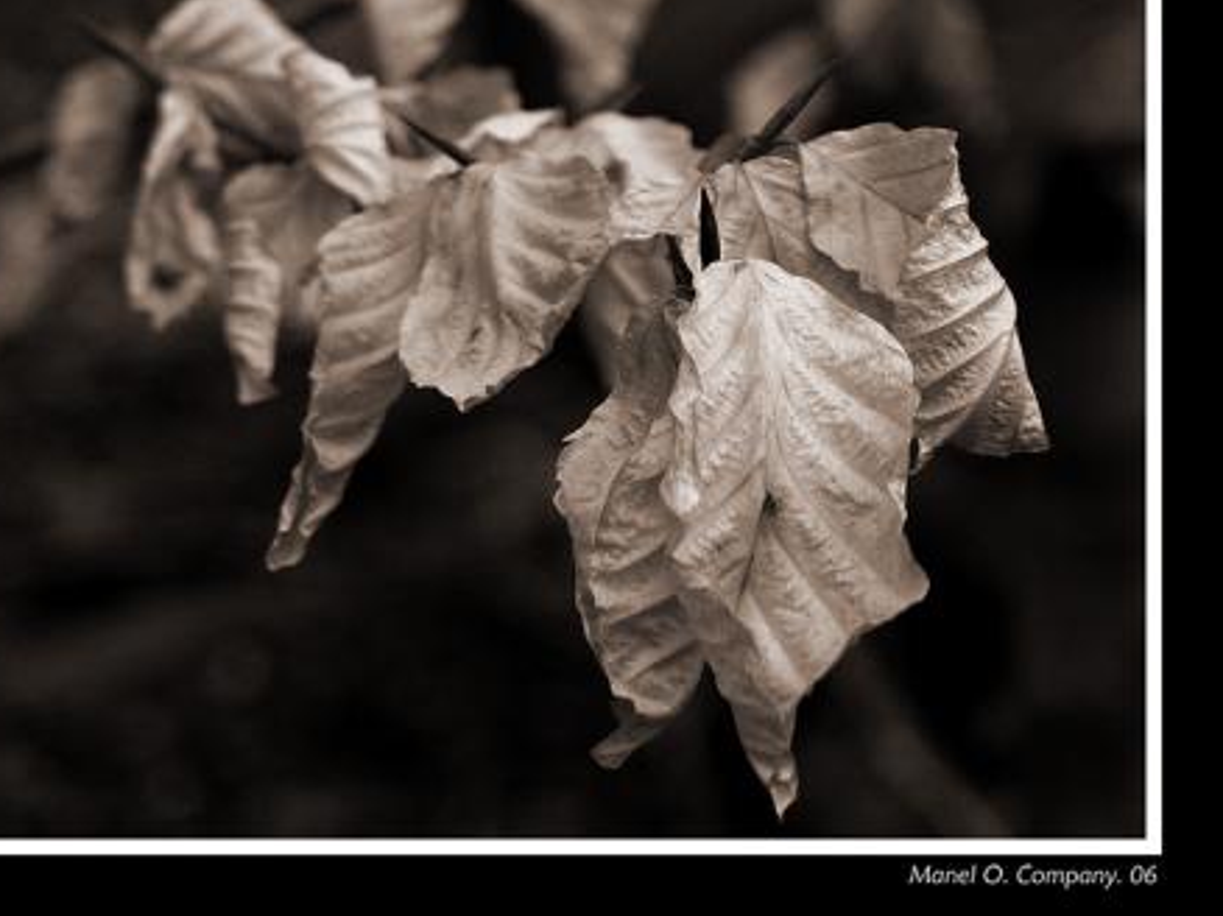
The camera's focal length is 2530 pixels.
Q1. What size is the dried leaf near x=786, y=492 along its longest edge, in mm?
A1. Somewhere around 73 mm.

Q2. I want to know how far the dried leaf near x=786, y=492 is from the camera. [mm]
A2. 345 mm or so.

